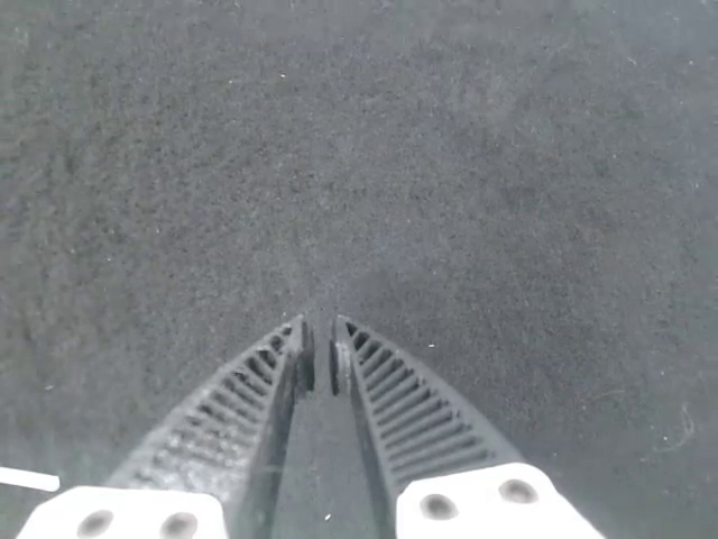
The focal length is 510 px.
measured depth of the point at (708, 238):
183 millimeters
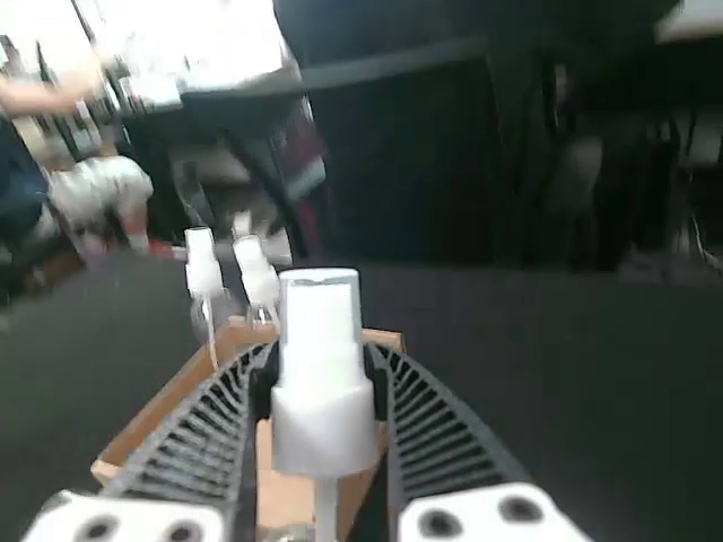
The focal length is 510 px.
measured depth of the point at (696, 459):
277 millimeters
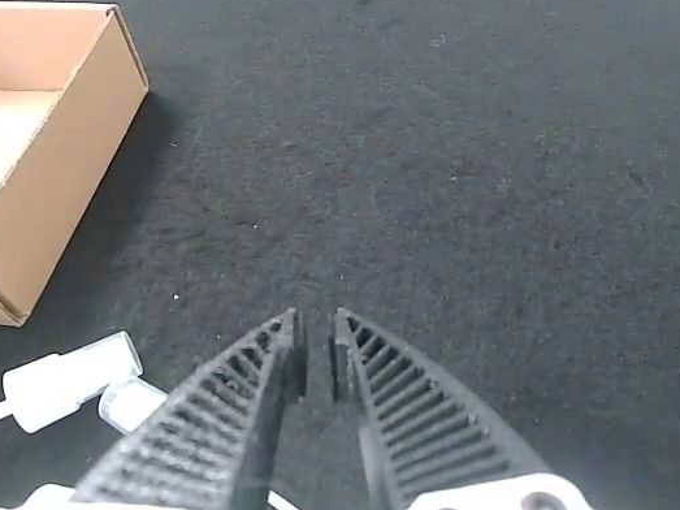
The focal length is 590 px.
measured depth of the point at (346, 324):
127 millimeters
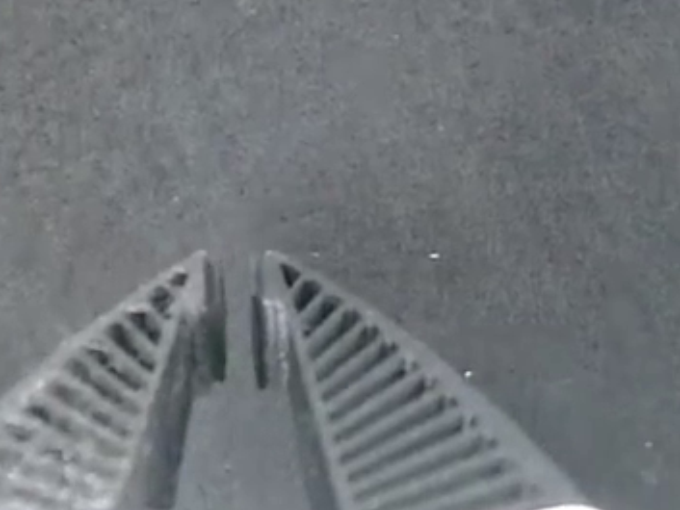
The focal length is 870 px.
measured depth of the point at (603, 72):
175 millimeters
